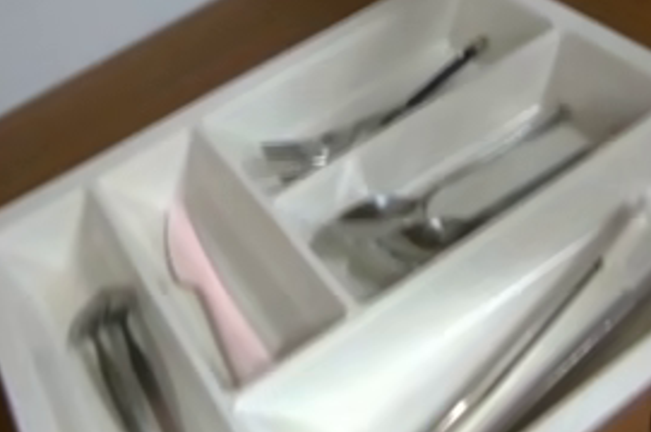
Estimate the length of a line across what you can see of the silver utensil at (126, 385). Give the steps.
True size ~ 3.4 cm
Endpoints: (105, 393), (161, 373)
Size in the image = sqrt((161 - 105)**2 + (393 - 373)**2) = 59 px
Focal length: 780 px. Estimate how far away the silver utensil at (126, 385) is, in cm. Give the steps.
Distance from the camera = focal length * true size / size in the image = 780 * 3.4 / 59 = 44.9 cm
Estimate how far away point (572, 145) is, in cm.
51.8
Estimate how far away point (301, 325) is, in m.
0.455
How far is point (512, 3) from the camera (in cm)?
57.7
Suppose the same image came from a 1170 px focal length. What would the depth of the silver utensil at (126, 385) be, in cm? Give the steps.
Distance from the camera = focal length * true size / size in the image = 1170 * 3.4 / 59 = 67.4 cm
